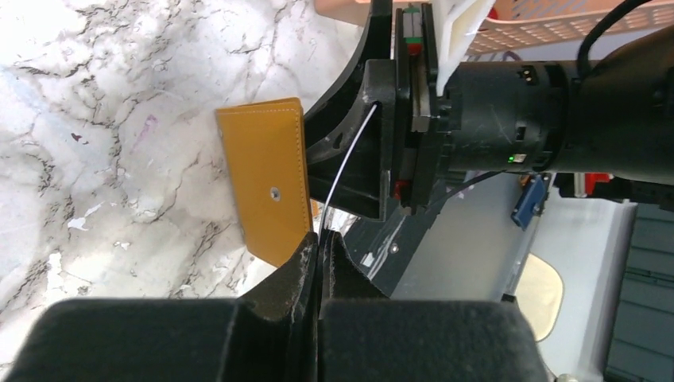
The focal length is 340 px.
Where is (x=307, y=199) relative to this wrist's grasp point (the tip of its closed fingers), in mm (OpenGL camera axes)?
(-11, 16, -43)

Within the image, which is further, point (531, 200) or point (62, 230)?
point (531, 200)

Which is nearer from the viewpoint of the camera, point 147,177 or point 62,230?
point 62,230

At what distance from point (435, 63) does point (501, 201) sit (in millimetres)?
609

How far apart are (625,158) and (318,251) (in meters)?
0.117

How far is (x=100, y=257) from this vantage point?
195 millimetres

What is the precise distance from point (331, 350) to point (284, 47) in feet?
0.896

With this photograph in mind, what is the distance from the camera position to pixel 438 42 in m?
0.135

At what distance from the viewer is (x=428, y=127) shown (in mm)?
134

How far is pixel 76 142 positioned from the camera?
0.181 meters

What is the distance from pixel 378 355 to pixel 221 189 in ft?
0.761

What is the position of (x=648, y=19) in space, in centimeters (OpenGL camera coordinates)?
(31.5, 17.9, -34.9)

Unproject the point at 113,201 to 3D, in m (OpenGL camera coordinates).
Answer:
(-0.131, -0.004, -0.196)

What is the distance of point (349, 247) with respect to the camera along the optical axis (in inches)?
14.10

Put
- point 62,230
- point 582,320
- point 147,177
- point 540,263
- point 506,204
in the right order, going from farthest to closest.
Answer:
1. point 582,320
2. point 540,263
3. point 506,204
4. point 147,177
5. point 62,230

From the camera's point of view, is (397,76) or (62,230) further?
(62,230)

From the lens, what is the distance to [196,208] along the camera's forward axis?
23.3cm

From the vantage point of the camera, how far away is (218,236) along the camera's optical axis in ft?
0.811

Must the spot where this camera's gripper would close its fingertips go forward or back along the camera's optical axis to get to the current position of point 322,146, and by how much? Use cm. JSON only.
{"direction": "forward", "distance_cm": 3.4}

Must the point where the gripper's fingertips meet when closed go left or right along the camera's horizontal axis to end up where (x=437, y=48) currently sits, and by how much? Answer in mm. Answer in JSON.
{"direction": "right", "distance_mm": 46}

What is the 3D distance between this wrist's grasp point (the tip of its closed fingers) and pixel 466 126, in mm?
83

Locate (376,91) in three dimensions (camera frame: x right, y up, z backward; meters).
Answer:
(0.014, 0.039, -0.130)

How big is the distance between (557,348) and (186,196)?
8.006 ft

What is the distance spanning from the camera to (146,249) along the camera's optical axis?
0.698 ft

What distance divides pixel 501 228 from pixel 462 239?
0.186 m

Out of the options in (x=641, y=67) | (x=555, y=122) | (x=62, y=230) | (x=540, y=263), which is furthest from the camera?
(x=540, y=263)

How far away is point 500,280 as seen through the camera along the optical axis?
735 millimetres
